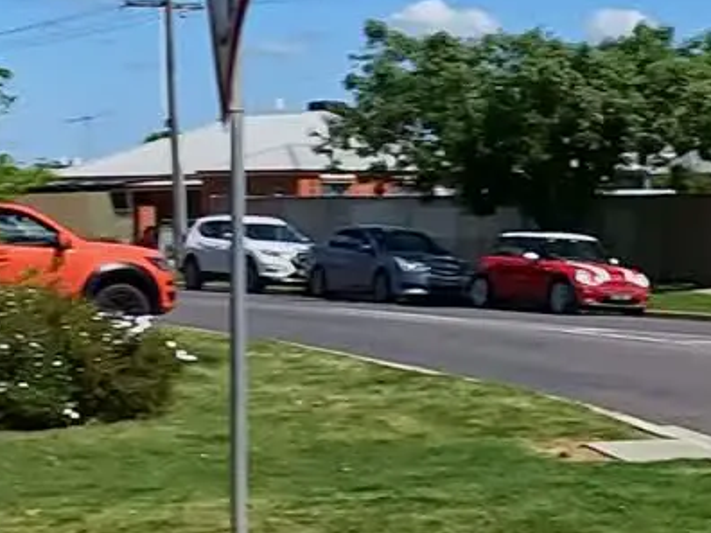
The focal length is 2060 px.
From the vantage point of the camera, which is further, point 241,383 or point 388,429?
point 388,429

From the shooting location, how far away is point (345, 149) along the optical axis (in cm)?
5109

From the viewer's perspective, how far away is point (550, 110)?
4470cm

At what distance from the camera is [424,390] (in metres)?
18.5

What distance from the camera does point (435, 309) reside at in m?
37.3

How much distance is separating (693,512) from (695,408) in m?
7.02

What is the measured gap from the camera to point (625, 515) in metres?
11.0

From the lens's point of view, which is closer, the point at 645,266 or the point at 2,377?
the point at 2,377

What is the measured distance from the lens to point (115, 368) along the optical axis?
15730mm

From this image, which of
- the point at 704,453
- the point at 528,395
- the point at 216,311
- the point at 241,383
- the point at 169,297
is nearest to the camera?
the point at 241,383

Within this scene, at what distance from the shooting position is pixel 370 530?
34.6 feet

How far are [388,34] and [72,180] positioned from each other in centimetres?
3233

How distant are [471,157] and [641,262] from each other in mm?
4508

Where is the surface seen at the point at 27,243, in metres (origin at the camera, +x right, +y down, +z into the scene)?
(-3.56, -0.25, 22.67)

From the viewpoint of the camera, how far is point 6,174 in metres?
17.6

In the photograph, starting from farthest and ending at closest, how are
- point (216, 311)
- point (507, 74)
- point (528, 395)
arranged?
point (507, 74)
point (216, 311)
point (528, 395)

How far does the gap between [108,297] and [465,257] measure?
24.1 meters

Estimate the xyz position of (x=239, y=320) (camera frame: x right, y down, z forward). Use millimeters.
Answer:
(-427, 200, 7656)

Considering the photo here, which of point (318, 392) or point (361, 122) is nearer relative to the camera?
point (318, 392)

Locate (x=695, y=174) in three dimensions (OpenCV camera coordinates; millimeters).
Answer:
(7792, -2100, 46793)

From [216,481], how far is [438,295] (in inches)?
1117

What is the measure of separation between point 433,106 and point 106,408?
31660 millimetres

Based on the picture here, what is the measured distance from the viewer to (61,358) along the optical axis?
15.5m
